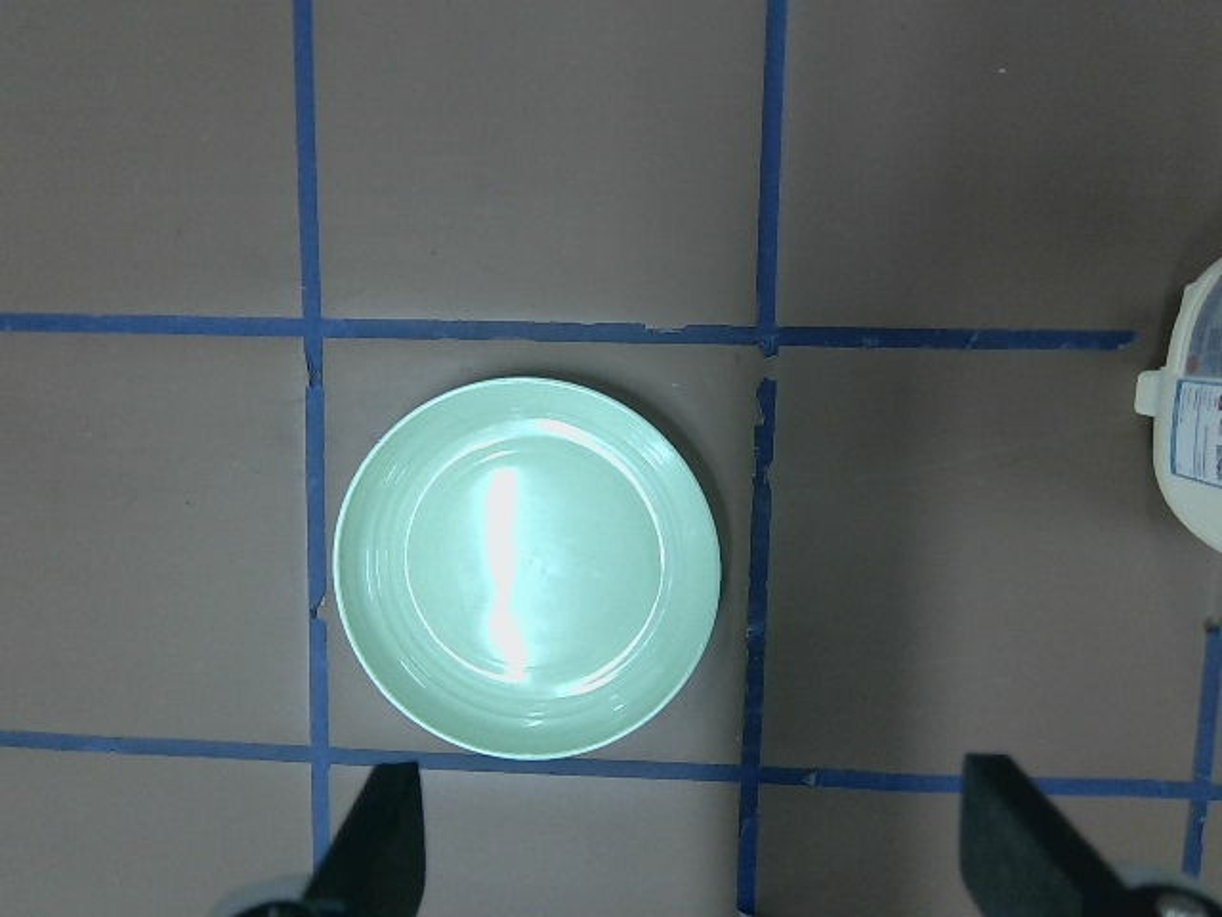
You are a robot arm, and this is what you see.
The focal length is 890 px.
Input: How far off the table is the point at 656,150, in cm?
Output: 0
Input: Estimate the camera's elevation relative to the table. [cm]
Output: 48
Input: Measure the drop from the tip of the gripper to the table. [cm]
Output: 32
